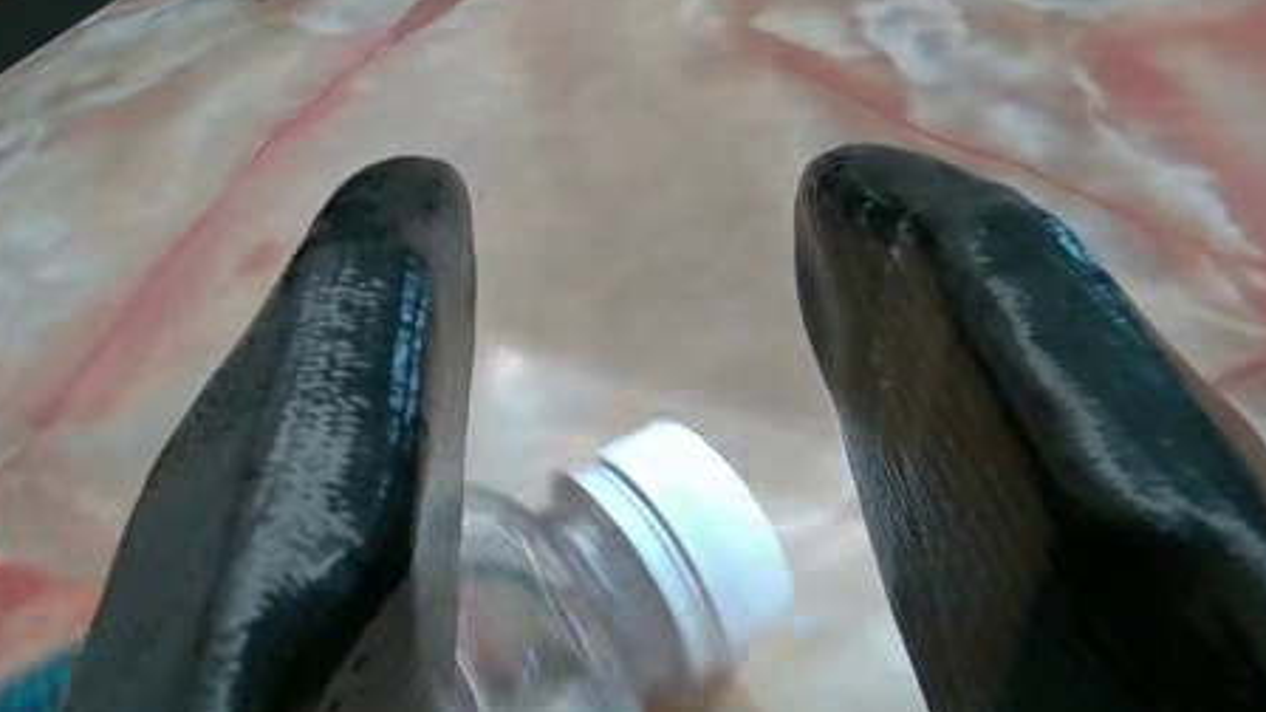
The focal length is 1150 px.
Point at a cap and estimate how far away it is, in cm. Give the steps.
Location: (676, 498)
Endpoints: (625, 440), (756, 637)
Size in the image = sqrt((756 - 625)^2 + (637 - 440)^2) = 237 px
Actual size: about 2.9 cm
Depth = focal length * actual size / size in the image = 1150 * 2.9 / 237 = 14.1 cm
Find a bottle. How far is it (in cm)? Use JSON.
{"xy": [614, 597], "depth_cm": 14.0}
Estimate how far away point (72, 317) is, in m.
0.263
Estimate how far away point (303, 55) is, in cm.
35.0
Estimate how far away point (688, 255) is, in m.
0.227
